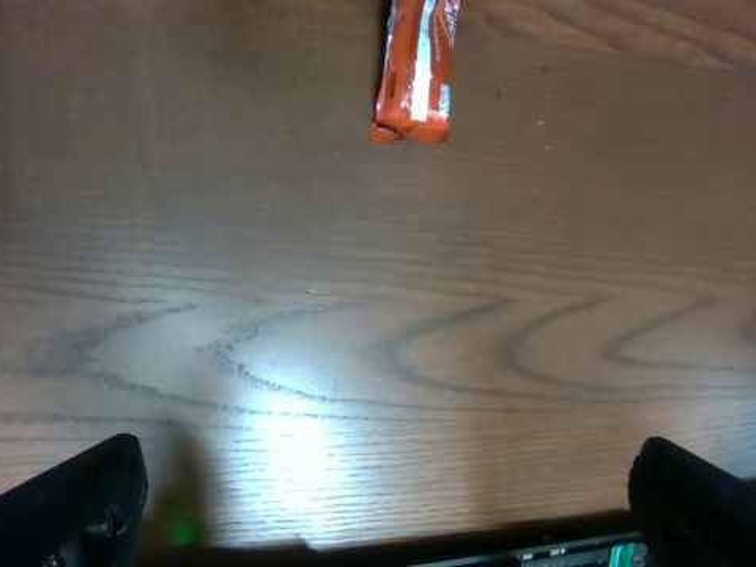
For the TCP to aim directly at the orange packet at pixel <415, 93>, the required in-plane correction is 2 centimetres to the right and 4 centimetres up.
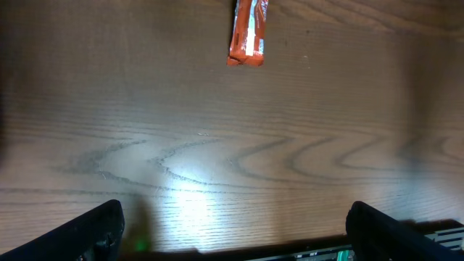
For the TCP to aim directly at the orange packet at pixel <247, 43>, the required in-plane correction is 2 centimetres to the right and 4 centimetres up.
